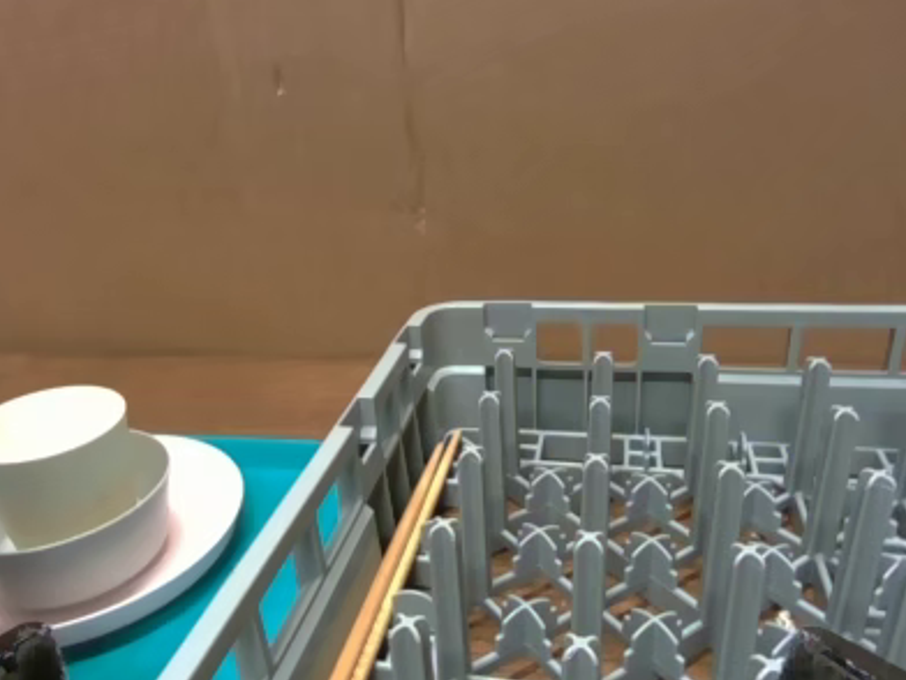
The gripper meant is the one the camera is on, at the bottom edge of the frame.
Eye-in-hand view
> What's the horizontal offset of the dish rack located at column 664, row 475 from the tool tip in this view? Measure in mm. A rough figure will do.
It's 138 millimetres right.
> Give me the range from the camera to the dish rack located at column 664, row 475. Measure in mm. A rough figure will do.
426 millimetres, roughly.
